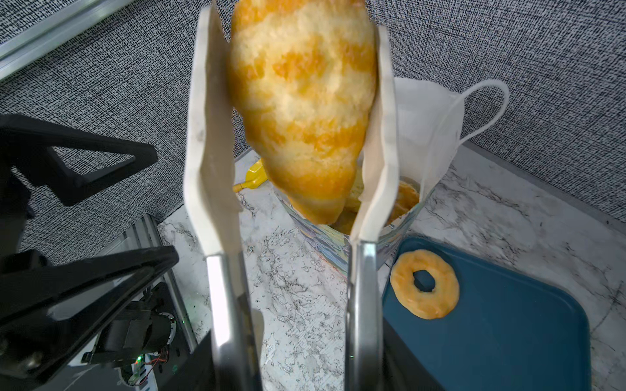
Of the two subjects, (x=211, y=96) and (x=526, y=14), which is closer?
(x=211, y=96)

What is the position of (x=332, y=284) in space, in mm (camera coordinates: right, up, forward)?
(57, -181, 436)

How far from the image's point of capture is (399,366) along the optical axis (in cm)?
6.3

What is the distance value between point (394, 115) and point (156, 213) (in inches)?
30.04

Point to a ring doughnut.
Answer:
[424, 289]

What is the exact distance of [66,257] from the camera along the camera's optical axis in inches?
22.42

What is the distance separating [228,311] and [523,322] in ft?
1.589

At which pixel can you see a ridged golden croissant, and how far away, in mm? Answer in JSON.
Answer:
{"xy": [302, 111], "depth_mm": 83}

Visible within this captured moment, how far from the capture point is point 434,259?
0.385 metres

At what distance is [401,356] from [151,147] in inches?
8.32

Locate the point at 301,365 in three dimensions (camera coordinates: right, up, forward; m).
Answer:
(-0.003, -0.293, 0.386)

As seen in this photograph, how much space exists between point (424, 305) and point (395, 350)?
360 mm

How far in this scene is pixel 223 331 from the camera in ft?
0.199

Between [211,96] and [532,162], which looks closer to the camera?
[211,96]

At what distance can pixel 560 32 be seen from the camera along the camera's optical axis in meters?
0.324

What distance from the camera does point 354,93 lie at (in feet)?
0.273

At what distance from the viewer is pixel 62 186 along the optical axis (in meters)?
0.166

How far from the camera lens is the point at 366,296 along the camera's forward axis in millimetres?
64

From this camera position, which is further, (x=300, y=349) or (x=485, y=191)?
(x=485, y=191)
